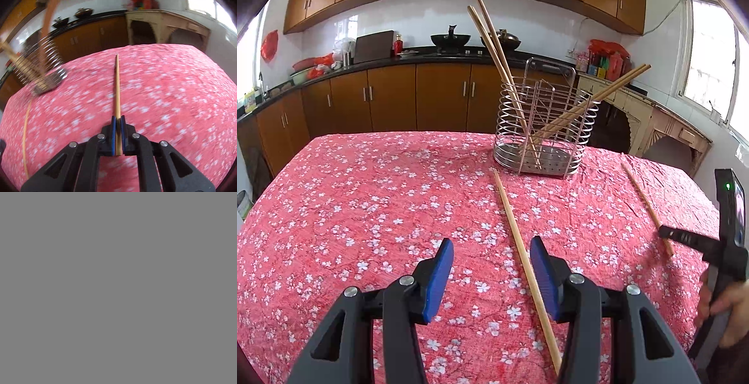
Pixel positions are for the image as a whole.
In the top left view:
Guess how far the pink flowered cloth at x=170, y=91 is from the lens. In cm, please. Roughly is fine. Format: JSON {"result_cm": 14}
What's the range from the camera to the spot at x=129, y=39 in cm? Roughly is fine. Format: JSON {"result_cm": 107}
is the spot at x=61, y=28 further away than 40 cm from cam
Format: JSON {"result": true}
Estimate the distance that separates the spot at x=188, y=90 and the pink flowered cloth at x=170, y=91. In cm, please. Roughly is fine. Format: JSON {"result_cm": 4}
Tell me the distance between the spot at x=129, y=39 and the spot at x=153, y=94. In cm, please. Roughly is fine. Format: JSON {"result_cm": 122}
